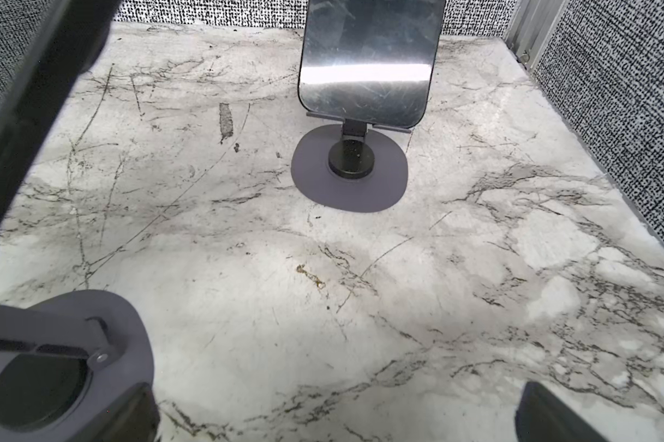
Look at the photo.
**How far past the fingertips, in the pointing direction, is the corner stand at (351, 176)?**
Estimated 17.1 centimetres.

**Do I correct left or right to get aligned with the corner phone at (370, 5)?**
Right, as far as I can tell.

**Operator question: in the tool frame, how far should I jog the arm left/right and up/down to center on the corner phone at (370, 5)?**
The gripper should go 1.3 centimetres to the right and 8.7 centimetres up.

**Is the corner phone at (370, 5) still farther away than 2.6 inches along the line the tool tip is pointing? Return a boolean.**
True

